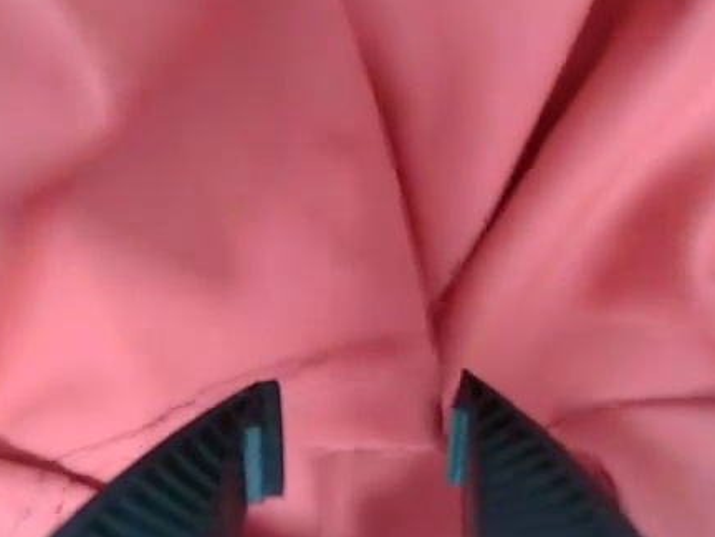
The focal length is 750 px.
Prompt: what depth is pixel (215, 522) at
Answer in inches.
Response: Approx. 3.9 inches.

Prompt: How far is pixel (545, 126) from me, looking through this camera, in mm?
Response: Approx. 130 millimetres.

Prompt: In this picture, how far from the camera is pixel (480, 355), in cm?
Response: Approx. 14.3 centimetres.

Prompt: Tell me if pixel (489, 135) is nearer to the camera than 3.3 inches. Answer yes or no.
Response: No.

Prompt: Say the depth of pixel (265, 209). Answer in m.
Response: Approx. 0.129 metres.

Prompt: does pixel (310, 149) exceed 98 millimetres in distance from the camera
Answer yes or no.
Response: Yes.

